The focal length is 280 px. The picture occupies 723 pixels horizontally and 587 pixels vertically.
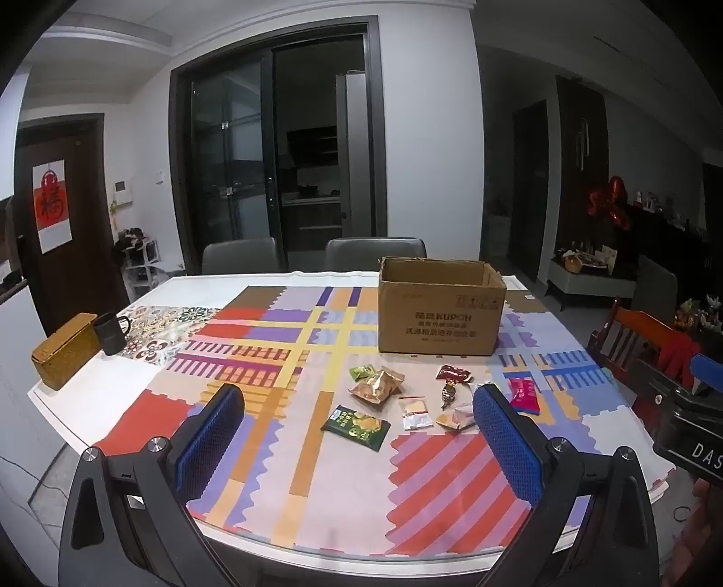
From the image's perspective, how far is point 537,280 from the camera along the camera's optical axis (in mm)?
2646

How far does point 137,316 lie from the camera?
0.742 m

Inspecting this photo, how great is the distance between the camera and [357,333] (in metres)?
0.618

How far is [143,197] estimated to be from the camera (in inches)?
65.86

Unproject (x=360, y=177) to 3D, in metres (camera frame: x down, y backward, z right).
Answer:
(-0.836, -1.663, 0.019)

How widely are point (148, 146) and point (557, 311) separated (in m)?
3.834

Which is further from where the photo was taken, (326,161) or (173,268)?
(326,161)

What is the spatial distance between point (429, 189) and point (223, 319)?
134.8 cm

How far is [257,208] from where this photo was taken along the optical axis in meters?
1.793

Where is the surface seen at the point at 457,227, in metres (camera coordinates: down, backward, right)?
(-0.490, -1.590, 0.612)

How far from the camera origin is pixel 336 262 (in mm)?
1001

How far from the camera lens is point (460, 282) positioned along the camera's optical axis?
0.597 m

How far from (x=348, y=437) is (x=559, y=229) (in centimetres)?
281.8

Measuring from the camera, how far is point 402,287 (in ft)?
1.554

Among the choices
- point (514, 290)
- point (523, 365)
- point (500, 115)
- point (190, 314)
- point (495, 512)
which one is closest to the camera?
point (495, 512)

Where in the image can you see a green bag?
(356, 427)

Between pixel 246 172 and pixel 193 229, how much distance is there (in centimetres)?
66.4

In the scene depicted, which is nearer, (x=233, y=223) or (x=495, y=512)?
(x=495, y=512)
